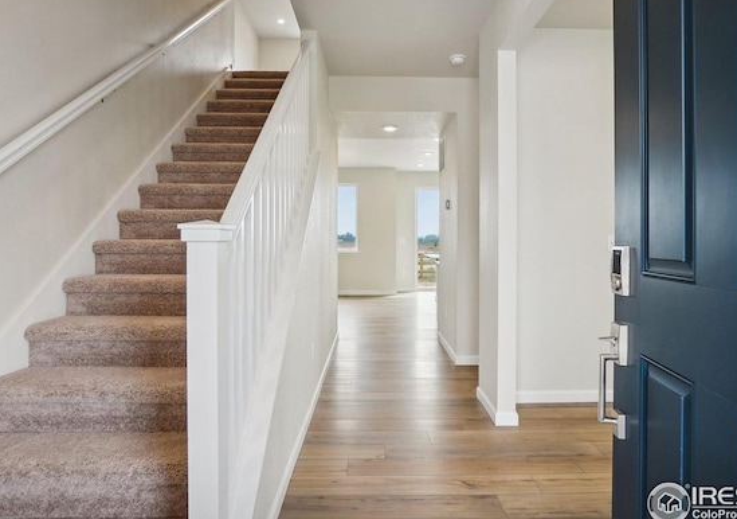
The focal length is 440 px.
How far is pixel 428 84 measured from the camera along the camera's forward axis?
412 cm

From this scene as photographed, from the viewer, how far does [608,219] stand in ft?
10.2

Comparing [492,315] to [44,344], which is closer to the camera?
[44,344]

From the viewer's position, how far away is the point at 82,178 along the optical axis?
2503 mm

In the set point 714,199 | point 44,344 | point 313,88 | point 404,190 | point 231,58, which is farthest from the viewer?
point 404,190

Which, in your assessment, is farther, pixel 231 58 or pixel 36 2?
pixel 231 58

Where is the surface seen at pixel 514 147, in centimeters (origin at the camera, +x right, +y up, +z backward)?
(92, 70, -272)

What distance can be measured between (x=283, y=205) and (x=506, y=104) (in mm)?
1559

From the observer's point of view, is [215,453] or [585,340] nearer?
[215,453]

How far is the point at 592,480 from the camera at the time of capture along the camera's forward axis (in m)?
2.03

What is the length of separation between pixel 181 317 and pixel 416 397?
1.80 m

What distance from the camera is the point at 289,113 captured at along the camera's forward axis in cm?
233

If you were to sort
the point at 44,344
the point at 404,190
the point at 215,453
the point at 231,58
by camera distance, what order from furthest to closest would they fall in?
the point at 404,190 → the point at 231,58 → the point at 44,344 → the point at 215,453

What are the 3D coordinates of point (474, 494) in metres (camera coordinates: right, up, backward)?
(0.48, -1.05, -1.93)

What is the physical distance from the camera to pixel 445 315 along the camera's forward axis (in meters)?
4.91

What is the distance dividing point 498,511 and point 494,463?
0.43 meters

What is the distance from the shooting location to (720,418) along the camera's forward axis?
69 centimetres

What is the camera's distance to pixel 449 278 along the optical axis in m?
4.65

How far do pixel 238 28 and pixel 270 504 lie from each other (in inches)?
234

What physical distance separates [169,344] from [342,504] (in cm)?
106

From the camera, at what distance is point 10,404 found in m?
1.77

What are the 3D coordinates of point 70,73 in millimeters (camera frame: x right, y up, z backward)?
(-1578, 986, -2374)

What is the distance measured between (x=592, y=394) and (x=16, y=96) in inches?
149
